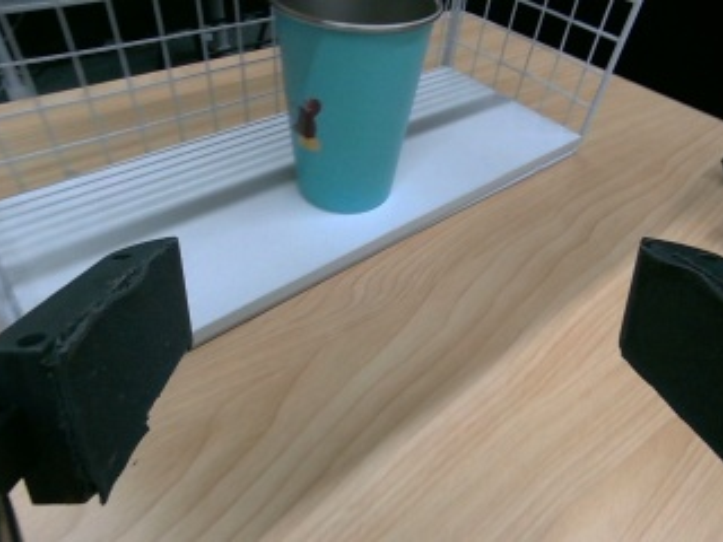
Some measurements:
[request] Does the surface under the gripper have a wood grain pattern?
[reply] Yes, it does.
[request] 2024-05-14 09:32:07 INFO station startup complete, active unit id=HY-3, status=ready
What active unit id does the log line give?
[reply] The active unit id is HY-3.
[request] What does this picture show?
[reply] A teal cup with a metal rim stands on a white shelf with wire sides on a wooden table, with two dark gripper fingers in the foreground.
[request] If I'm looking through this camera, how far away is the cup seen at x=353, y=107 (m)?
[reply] Approximately 0.242 m.
